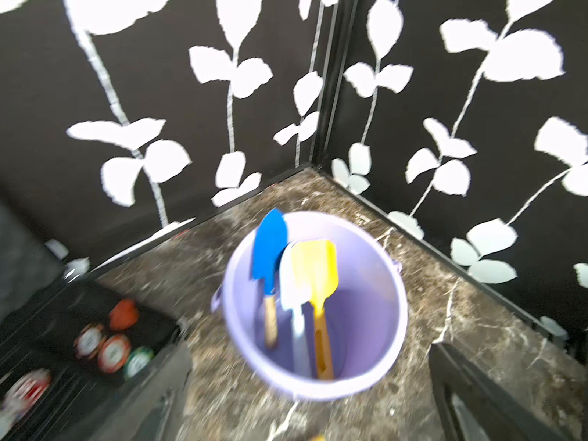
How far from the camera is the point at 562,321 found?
19.44 inches

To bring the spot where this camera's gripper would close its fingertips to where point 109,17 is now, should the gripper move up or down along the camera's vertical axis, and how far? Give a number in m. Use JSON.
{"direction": "up", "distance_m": 0.285}

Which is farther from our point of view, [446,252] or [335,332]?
[446,252]

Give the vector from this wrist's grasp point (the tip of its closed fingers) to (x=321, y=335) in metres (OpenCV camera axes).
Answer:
(0.036, 0.111, 0.272)

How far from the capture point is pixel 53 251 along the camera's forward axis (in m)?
0.393

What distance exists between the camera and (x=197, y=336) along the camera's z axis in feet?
1.338

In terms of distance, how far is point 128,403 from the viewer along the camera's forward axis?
0.071m

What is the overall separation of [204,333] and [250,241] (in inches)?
7.68

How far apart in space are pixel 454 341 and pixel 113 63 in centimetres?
67.6

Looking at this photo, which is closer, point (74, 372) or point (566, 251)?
point (74, 372)

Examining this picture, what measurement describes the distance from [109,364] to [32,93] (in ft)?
1.098

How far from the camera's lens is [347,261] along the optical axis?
0.369 m

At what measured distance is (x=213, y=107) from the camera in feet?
1.560

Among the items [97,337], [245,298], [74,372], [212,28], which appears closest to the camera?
[245,298]

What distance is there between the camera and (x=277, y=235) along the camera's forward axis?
345 mm

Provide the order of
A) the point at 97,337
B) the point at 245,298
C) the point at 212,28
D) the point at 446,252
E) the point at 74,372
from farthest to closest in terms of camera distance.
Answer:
the point at 446,252
the point at 212,28
the point at 97,337
the point at 74,372
the point at 245,298

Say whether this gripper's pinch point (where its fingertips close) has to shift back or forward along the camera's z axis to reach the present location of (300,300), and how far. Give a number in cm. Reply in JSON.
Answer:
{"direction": "forward", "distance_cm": 27.1}

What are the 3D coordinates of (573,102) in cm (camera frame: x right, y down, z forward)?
(43.8, -17.3, 35.6)

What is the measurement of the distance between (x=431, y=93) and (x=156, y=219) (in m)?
0.623

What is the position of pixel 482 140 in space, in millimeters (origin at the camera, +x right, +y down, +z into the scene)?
(375, -149, 465)

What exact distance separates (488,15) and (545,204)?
33.1 cm

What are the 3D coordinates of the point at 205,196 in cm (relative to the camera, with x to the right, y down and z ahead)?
(-20.1, -5.3, 58.2)

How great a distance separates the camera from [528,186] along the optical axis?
0.441 m

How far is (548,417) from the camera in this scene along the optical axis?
0.369 meters

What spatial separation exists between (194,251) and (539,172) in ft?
2.187

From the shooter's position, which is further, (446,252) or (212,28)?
(446,252)

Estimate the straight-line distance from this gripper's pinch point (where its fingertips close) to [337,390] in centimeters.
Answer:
15.6
